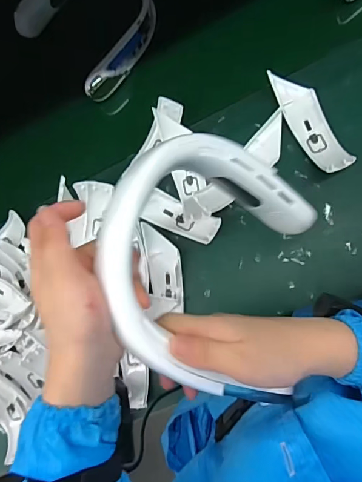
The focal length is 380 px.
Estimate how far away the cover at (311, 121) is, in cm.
55.4
